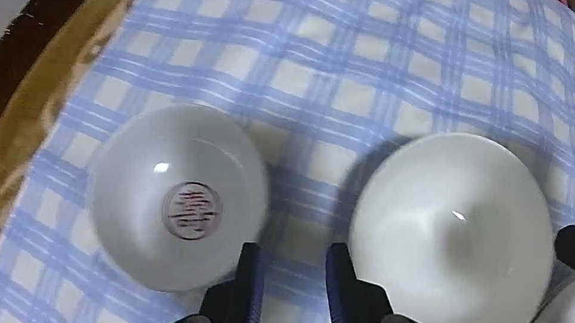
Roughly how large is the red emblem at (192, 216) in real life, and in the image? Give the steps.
Physical span ≈ 4.2 cm
Edges: (192, 182), (192, 241)
Apparent span = 241 - 182 = 59 px
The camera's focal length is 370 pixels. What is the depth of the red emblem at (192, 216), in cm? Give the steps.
Distance = focal length × physical span / apparent span = 370 × 4.2 / 59 = 26.3 cm
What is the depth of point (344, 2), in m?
0.32
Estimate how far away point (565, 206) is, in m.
0.26
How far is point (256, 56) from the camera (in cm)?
29.2
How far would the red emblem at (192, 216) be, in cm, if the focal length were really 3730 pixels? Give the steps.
Distance = focal length × physical span / apparent span = 3730 × 4.2 / 59 = 265.5 cm
